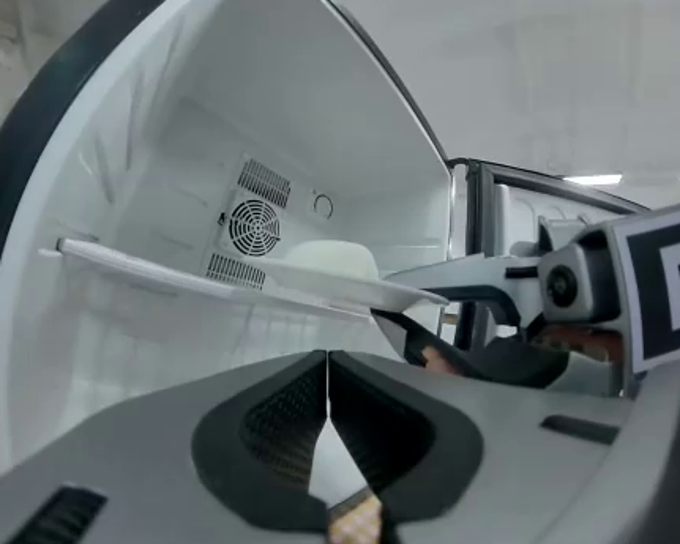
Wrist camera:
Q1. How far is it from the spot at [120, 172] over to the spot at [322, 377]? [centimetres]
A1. About 22.0cm.

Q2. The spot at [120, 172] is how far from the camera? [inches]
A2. Maybe 5.6in.

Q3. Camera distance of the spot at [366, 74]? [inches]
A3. That's 7.5in.

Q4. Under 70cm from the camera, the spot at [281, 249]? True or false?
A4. True

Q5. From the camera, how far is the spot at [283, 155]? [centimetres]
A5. Estimated at 33.7cm.

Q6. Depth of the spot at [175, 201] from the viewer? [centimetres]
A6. Looks like 23.6cm.

